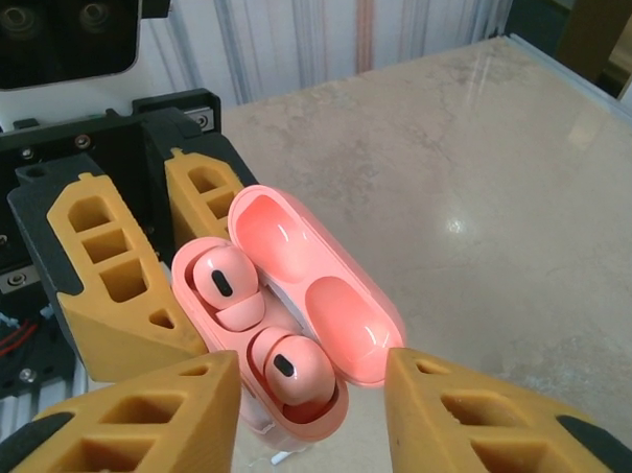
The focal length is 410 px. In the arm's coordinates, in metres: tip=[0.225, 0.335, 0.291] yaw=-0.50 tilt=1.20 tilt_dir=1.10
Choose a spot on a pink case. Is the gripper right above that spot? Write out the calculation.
Pink case: at (329, 306)
Going straight down, the gripper lands at: (319, 376)
Offset right in the picture ≈ 0.003 m
Offset up in the picture ≈ 0.018 m
Picture right, in the arm's axes = (cos(yaw), sin(yaw)) = (cos(-0.50), sin(-0.50)) = (0.878, -0.479)
Picture up, in the arm's axes = (-sin(yaw), cos(yaw)) = (0.479, 0.878)
Move = offset right × picture right + offset up × picture up = 0.003 × (0.878, -0.479) + 0.018 × (0.479, 0.878) = (0.011, 0.014) m
New position = tip + move = (0.225, 0.335) + (0.011, 0.014) = (0.236, 0.349) m
Distance to move = √(0.011² + 0.014²) = 0.018 m
Lined up (within 0.02 m)? 0.018 < 0.02, so yes
